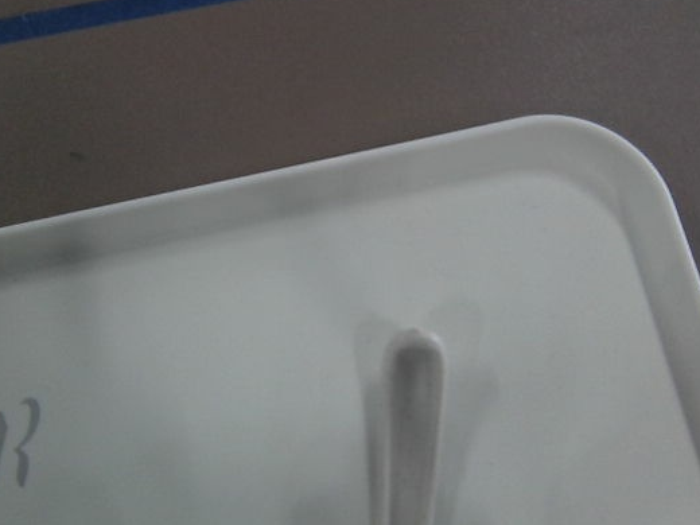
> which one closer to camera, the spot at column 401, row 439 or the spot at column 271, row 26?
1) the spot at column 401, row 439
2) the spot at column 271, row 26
1
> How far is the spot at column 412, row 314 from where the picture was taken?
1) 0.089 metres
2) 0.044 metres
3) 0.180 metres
3
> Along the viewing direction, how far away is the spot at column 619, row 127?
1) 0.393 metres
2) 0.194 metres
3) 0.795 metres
2
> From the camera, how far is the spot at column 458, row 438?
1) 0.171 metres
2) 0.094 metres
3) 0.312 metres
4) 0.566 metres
1
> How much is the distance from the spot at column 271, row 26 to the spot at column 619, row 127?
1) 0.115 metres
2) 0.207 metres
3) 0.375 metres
1
